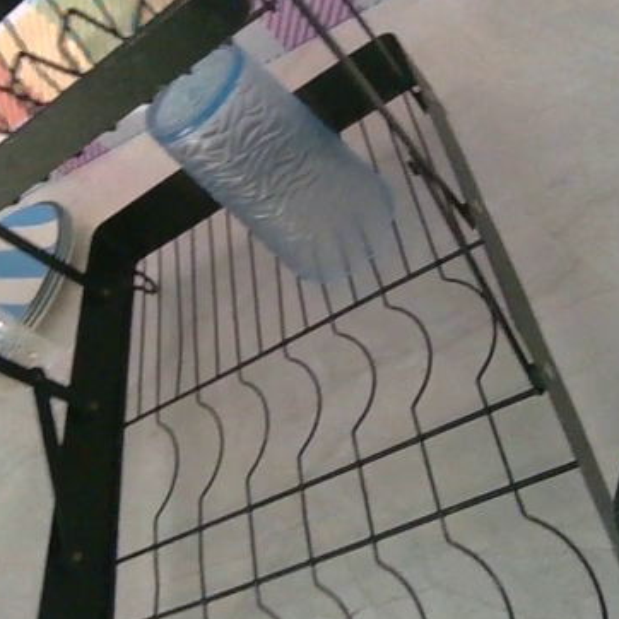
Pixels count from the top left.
- How much further along its pointing direction must the tool tip go to reach the level of the tumbler, in cm? Answer in a sentence.
- I'd say 26.7 cm.
- is it lined up with the tumbler within 4 cm or not
Answer yes or no.
- No.
